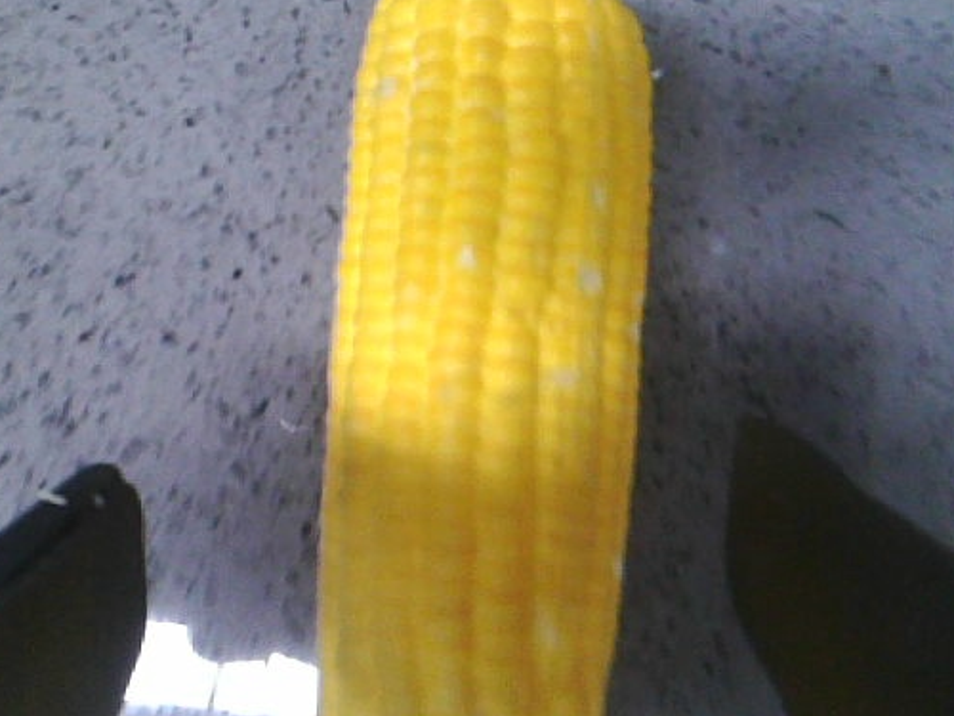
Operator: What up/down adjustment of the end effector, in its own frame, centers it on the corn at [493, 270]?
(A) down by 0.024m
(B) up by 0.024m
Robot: (B)
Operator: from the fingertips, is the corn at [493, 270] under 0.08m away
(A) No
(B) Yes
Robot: (B)
